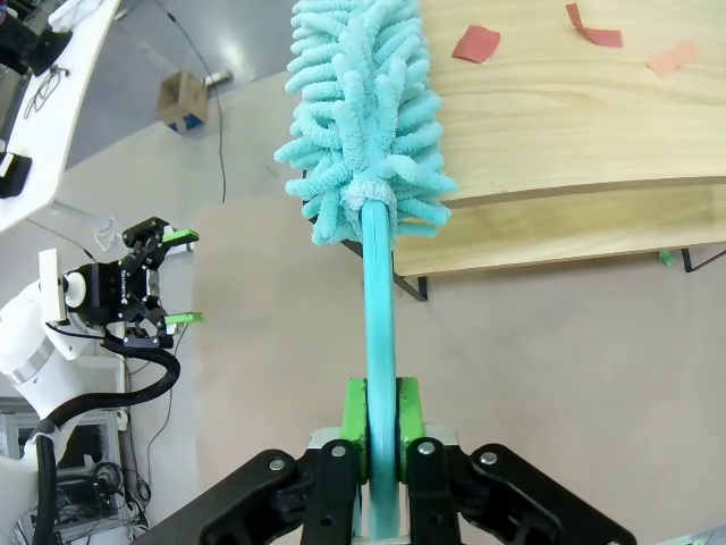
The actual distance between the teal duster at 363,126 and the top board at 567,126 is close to 5 inches.
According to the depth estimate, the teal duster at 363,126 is 6 inches from the camera.
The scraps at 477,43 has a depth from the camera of 9 inches.
